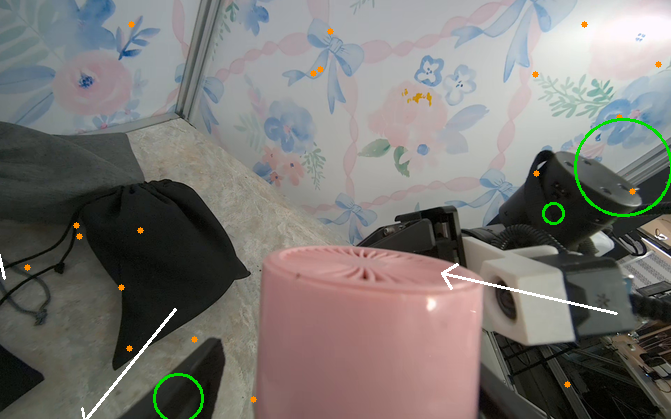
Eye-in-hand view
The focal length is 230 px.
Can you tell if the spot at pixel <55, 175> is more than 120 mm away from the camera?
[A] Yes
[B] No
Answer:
[A] Yes
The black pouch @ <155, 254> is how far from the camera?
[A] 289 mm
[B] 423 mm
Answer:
[A] 289 mm
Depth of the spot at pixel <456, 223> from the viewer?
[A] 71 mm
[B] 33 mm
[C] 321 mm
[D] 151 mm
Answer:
[D] 151 mm
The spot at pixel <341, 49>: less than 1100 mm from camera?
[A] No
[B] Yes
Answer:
[B] Yes
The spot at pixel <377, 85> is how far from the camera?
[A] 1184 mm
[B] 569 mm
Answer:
[B] 569 mm
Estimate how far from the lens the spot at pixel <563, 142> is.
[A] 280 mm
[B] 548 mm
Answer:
[B] 548 mm
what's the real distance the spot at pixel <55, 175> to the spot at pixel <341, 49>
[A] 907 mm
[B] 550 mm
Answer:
[B] 550 mm
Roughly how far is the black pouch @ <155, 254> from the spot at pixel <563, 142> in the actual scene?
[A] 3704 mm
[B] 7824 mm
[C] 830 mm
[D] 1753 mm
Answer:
[C] 830 mm
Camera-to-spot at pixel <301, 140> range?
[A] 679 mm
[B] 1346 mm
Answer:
[A] 679 mm
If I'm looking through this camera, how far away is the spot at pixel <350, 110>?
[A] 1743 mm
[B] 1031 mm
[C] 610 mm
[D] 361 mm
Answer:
[C] 610 mm
